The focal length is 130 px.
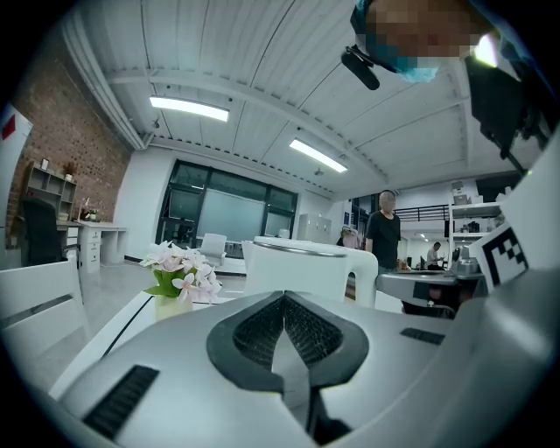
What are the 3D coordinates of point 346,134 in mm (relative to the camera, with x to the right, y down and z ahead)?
(1081, -1526, 1809)

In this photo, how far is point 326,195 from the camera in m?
4.279

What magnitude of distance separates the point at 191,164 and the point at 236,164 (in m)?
1.277

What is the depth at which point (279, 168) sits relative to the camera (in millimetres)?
3385

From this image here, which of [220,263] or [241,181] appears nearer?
[220,263]

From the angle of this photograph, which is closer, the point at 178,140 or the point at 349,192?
the point at 178,140

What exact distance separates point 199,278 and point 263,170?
3.457 meters

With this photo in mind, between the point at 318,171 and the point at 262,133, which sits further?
the point at 318,171

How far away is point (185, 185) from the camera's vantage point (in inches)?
109.15

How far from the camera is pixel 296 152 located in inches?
102.79

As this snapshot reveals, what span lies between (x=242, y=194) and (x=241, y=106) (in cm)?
221.4

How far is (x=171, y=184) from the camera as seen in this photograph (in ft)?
8.512

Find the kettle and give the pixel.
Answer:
(306, 266)

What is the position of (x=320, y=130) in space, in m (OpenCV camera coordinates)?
(0.580, -1.431, 1.693)

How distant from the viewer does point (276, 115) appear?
169.8cm

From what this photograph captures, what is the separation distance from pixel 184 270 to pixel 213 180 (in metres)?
3.510

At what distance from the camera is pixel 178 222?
2740mm

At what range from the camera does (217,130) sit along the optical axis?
2.099 meters
